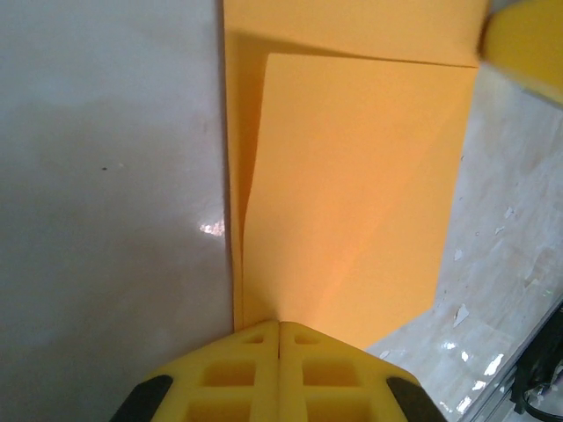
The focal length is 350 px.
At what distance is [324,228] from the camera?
0.094 metres

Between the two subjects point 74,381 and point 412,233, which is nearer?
point 74,381

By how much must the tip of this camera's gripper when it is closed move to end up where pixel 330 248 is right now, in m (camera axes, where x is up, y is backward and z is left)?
(0.025, -0.004, -0.015)

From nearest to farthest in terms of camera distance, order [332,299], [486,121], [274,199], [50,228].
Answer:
[50,228], [274,199], [332,299], [486,121]

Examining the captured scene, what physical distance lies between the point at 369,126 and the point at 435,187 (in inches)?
1.79

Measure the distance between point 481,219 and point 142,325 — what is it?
0.149m

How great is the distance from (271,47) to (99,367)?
7.2 centimetres

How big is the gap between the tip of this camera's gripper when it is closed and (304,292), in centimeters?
1.5

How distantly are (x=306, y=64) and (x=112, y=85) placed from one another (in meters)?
0.041

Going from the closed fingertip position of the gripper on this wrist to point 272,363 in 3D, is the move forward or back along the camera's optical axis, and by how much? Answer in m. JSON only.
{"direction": "back", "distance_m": 0.025}

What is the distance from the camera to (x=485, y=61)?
0.115 metres

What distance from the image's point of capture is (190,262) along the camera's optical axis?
0.239 ft

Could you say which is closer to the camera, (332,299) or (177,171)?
(177,171)

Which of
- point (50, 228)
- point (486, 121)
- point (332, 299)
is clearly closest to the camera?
point (50, 228)

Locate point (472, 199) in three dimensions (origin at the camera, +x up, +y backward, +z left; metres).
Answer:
(0.006, -0.145, -0.083)

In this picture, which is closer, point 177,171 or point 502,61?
point 177,171

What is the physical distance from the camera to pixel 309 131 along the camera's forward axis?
0.266 feet

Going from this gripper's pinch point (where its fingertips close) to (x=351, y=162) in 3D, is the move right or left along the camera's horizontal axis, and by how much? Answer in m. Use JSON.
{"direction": "right", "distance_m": 0.019}

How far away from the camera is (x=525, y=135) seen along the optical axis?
0.159m

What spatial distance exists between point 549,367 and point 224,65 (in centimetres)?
39.6

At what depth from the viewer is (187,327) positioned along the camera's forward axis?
0.077 metres

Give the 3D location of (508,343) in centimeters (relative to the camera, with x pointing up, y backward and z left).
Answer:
(-9.3, -24.5, -16.7)

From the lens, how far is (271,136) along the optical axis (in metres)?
0.075

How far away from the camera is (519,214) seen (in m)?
0.183

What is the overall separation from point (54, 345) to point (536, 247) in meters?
0.260

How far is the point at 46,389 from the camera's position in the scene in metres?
0.062

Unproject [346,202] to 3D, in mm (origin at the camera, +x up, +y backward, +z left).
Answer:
(3, -96, -20)
